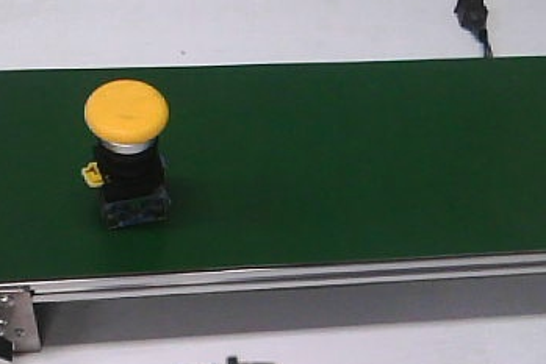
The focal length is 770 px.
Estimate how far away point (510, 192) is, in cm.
43.0
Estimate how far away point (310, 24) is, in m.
0.603
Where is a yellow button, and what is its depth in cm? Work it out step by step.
Location: (124, 110)
Endpoints: (85, 111), (168, 111)
Apparent size = 168 - 85 = 83 px
Real size: about 3.7 cm
Depth = focal length * real size / apparent size = 770 * 3.7 / 83 = 34.3 cm
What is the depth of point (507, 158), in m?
0.444
